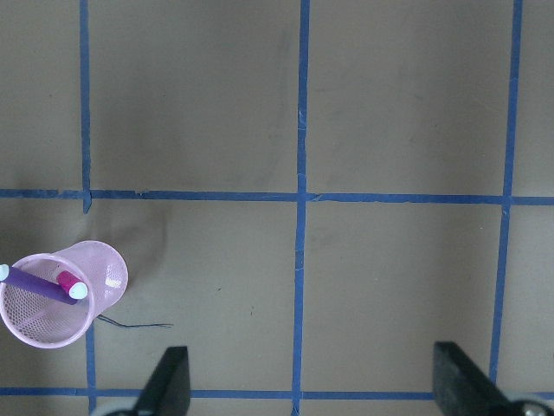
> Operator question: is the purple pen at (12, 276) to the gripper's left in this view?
yes
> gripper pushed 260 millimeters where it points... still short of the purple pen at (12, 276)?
no
